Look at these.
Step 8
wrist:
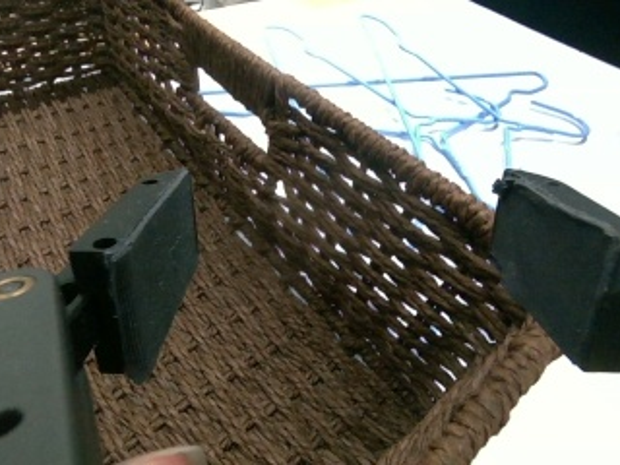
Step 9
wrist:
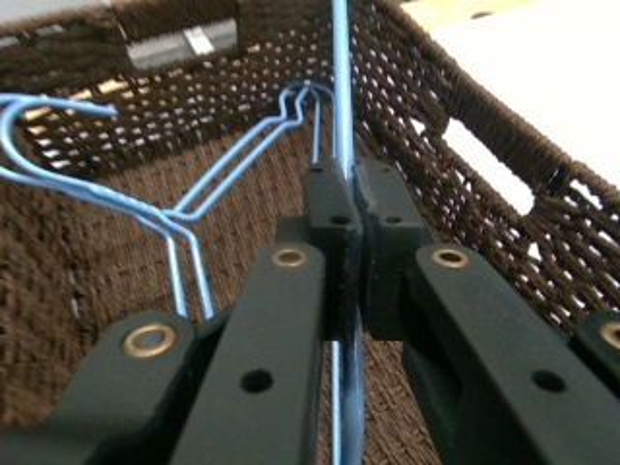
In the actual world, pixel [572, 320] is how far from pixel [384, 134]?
185 millimeters
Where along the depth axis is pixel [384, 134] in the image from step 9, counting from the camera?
The depth is 332 millimeters.
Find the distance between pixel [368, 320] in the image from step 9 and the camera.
Roughly 91 millimeters.
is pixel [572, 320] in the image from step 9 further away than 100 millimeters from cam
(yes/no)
yes
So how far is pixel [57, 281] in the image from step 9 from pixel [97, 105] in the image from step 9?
I'd say 123 millimeters.
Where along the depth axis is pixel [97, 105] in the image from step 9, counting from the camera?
Approximately 288 millimeters.
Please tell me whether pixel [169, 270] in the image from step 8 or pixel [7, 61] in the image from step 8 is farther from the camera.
Pixel [7, 61] in the image from step 8 is deeper.
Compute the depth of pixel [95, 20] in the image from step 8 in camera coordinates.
Pixel [95, 20] in the image from step 8 sits about 334 millimeters away.
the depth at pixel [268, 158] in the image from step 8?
Somewhere near 218 millimeters.
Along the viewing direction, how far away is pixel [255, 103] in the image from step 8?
211 millimeters.
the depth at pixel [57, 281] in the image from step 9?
242 millimeters.
